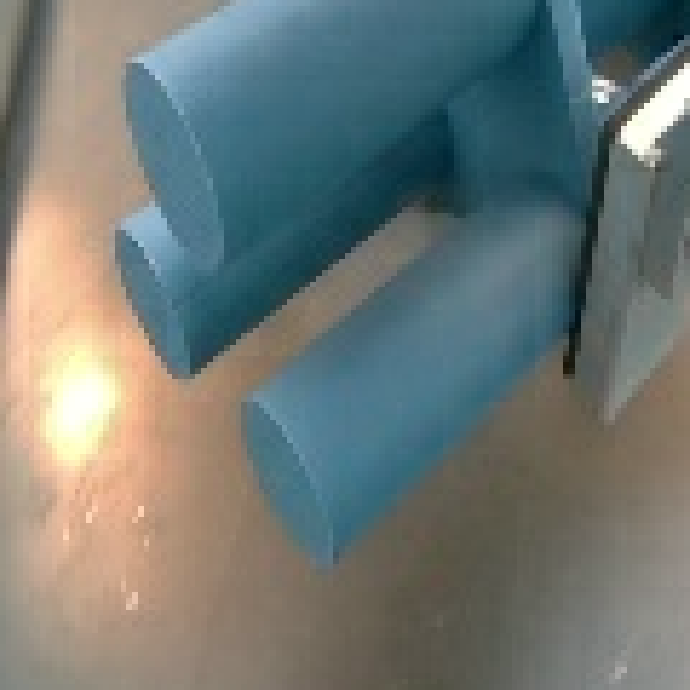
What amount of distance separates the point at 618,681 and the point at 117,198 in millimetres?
190

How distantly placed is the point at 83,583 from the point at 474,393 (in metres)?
0.148

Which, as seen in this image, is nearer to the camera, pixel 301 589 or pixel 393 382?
pixel 393 382

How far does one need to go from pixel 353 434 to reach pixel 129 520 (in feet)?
0.479

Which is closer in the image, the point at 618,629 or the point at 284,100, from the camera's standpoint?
the point at 284,100

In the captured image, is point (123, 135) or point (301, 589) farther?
point (123, 135)

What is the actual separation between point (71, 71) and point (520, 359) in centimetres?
25.1

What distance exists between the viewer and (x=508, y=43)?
0.124 m

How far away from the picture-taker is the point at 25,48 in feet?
1.110

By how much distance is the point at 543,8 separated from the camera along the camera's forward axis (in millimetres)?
124

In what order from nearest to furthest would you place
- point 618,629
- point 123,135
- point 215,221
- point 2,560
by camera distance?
point 215,221 < point 618,629 < point 2,560 < point 123,135

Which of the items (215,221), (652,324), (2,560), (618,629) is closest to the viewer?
(215,221)

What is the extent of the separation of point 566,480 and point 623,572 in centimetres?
2.4

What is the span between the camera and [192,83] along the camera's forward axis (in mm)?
99

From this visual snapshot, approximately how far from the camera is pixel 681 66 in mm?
113

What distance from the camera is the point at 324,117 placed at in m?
0.107

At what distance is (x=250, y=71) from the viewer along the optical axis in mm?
102

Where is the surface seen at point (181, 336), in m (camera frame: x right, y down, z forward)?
(-0.023, -0.001, 0.133)

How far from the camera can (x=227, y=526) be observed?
9.30 inches

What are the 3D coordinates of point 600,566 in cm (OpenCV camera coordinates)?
(6.4, 4.2, 22.0)

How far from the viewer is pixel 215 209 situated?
10.1 cm

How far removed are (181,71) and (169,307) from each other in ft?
0.117

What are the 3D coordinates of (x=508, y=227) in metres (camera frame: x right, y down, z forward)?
(0.023, -0.012, 0.125)
